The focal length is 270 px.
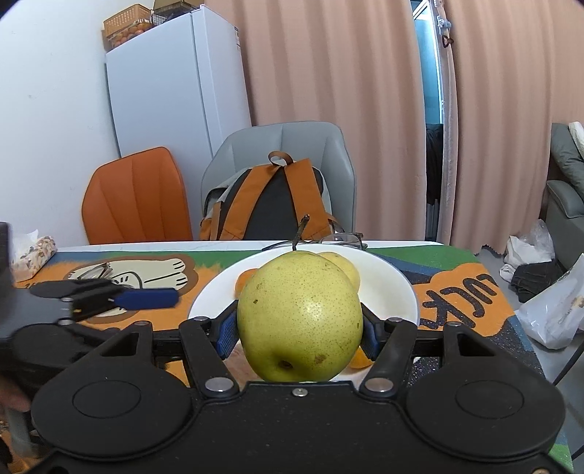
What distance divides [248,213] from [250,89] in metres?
0.945

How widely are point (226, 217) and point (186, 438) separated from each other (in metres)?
0.653

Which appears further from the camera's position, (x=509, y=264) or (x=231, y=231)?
(x=509, y=264)

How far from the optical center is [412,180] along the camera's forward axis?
1.350 meters

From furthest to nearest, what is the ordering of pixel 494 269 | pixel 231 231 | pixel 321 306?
pixel 494 269 > pixel 231 231 > pixel 321 306

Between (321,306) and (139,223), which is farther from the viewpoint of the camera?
(139,223)

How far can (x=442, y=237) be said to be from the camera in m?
1.479

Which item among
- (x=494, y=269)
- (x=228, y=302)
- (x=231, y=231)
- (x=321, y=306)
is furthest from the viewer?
(x=494, y=269)

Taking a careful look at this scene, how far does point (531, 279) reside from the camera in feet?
3.548

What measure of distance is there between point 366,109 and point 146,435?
4.701 feet

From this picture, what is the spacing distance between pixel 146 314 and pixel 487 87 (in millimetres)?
1646

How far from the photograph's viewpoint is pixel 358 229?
59.15 inches

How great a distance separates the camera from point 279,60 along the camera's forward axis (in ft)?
3.830

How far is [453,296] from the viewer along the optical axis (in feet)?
0.860

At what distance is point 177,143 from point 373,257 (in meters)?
0.982

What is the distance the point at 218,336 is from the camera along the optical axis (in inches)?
3.75

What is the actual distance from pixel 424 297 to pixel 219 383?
10.51 inches

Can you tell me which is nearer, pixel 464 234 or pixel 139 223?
pixel 139 223

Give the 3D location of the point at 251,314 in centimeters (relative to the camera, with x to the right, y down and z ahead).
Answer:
(-1.9, 2.9, 10.2)

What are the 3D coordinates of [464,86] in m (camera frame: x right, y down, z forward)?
(0.840, -0.790, 1.032)

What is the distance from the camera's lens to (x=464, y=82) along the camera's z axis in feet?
3.353

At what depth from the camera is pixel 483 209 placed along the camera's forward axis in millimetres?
1350

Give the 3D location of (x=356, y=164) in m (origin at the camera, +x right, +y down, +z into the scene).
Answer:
(0.297, -0.403, 1.375)
